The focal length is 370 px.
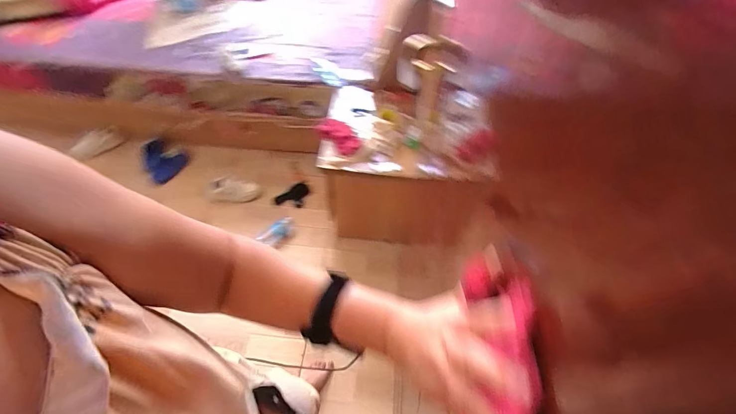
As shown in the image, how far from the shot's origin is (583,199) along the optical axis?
64.31 inches

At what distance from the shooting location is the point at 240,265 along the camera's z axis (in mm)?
339

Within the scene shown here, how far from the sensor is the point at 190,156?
77.76 inches

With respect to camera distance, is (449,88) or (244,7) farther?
(244,7)

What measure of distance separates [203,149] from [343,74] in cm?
88.5

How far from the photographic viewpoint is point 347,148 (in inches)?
51.58

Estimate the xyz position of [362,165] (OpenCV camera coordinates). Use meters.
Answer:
(-0.020, -0.141, 1.260)

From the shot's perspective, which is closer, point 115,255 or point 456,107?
point 115,255

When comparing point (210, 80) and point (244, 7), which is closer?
point (210, 80)

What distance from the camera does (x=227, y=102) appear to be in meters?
1.751

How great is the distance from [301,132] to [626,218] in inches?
58.58

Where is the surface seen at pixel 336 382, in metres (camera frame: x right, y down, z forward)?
(-0.106, 0.600, 1.260)

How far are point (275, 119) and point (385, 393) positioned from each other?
4.204 ft

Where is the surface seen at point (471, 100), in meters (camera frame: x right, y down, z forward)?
(0.453, -0.466, 1.614)

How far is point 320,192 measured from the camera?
179.3 centimetres

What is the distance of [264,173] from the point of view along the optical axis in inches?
76.66

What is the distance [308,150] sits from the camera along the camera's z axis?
1.929m

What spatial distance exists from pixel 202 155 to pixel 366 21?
3.802 feet

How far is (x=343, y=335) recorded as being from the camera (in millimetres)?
340

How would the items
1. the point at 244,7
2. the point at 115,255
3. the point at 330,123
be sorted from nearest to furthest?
1. the point at 115,255
2. the point at 330,123
3. the point at 244,7

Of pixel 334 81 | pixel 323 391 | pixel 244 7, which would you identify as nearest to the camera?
pixel 323 391

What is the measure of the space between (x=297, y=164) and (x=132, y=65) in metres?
0.934

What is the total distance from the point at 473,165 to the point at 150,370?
3.820 ft
